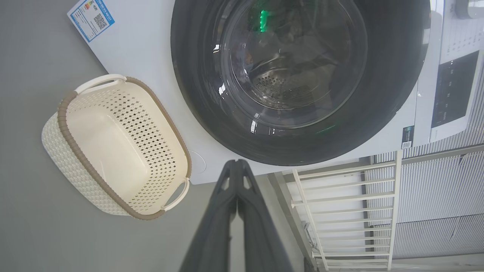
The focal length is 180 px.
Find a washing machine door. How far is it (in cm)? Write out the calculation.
Position in the image: (378, 113)
Opposite edges: (177, 83), (415, 83)
Size in pixels = 415 - 177 = 238 px
Physical size ≈ 45.8 cm
Depth = focal length * physical size / size in pixels = 180 * 45.8 / 238 = 34.6 cm
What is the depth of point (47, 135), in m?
0.291
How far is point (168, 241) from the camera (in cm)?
52.3
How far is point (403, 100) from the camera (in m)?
0.329
